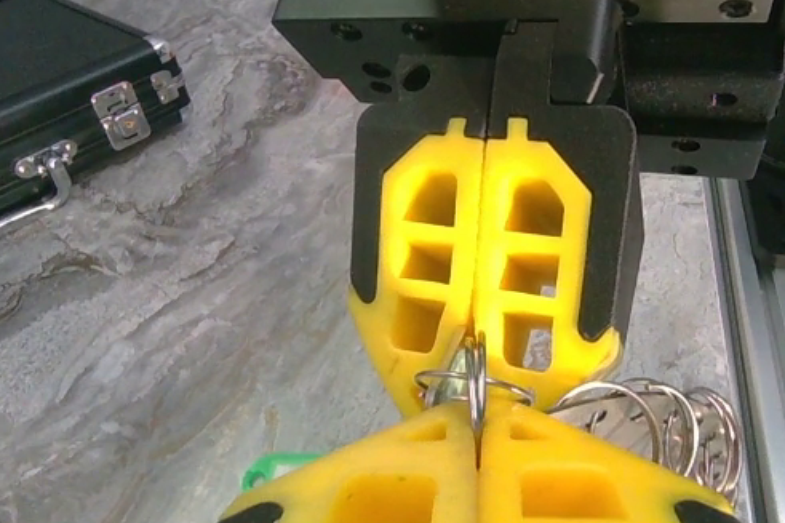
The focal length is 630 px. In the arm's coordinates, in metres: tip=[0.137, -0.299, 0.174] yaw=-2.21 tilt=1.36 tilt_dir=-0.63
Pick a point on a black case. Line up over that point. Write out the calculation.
Black case: at (43, 72)
Where the gripper would land: below the image
Gap right in the image ≈ -0.272 m
Gap up in the image ≈ 0.302 m
Image right, in the arm's axes = (cos(yaw), sin(yaw)) = (cos(-2.21), sin(-2.21)) = (-0.597, -0.803)
Image up, in the arm's axes = (-sin(yaw), cos(yaw)) = (0.803, -0.597)
Move = gap right · image right + gap up · image up = -0.272 · (-0.597, -0.803) + 0.302 · (0.803, -0.597) = (0.405, 0.038) m
New position = tip + move = (0.137, -0.299) + (0.405, 0.038) = (0.542, -0.261) m
Length of the move = √(0.405² + 0.038²) = 0.407 m
Lined up before moving (within 0.02 m)? 0.407 ≥ 0.02, so no
